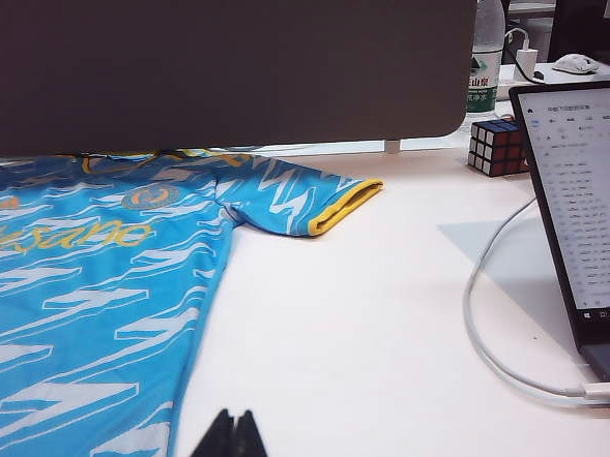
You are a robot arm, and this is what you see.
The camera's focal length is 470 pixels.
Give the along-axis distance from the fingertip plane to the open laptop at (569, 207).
approx. 0.261 metres
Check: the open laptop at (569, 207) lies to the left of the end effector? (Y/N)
N
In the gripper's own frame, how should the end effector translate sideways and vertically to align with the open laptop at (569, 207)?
0.217 metres to the right, then 0.079 metres down
